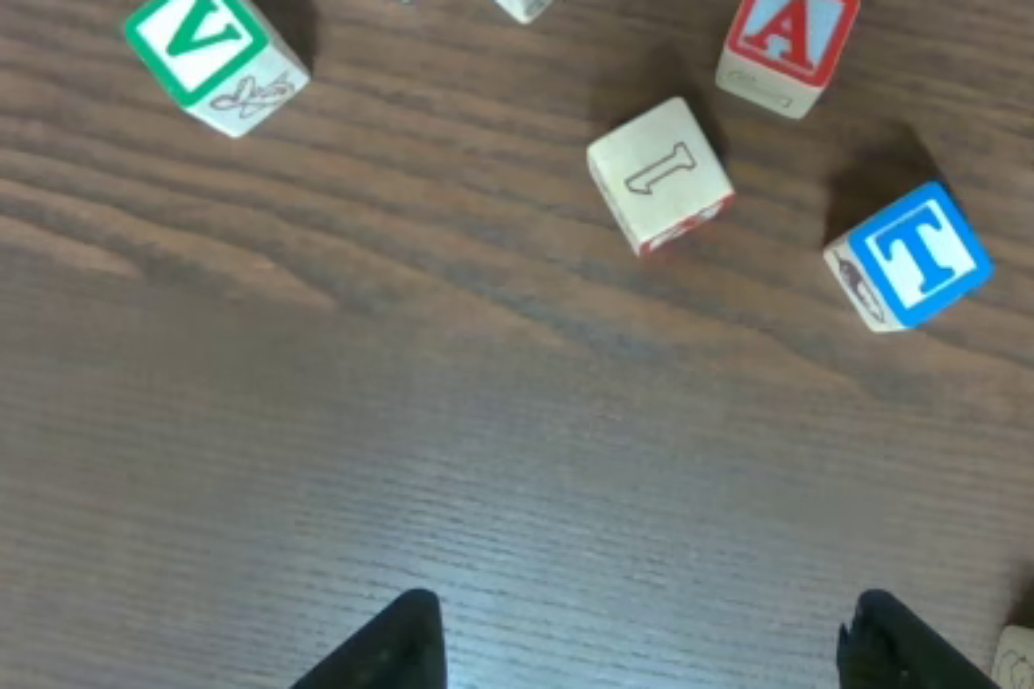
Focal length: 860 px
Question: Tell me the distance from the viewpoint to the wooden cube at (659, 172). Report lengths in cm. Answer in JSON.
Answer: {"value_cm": 22.6}

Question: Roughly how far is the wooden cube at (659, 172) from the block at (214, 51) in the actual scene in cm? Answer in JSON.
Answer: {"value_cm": 12.3}

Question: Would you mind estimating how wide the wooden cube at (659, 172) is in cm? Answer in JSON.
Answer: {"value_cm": 3.1}

